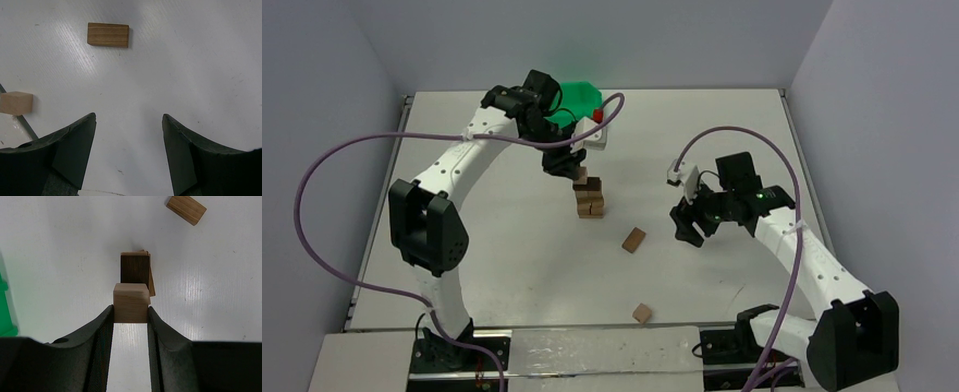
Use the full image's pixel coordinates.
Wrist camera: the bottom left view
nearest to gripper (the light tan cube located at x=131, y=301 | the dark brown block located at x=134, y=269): the light tan cube
